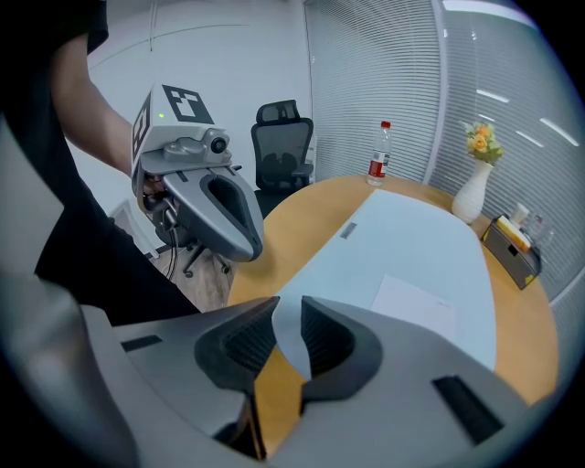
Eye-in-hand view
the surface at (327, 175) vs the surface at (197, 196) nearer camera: The surface at (197, 196).
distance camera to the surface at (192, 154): 98 mm.
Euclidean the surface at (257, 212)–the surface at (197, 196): 62 mm.
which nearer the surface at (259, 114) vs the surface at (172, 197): The surface at (172, 197).
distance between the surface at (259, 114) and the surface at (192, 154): 1139 mm.
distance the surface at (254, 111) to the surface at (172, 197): 1490 mm.
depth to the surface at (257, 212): 143 mm.
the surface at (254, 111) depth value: 1051 mm.
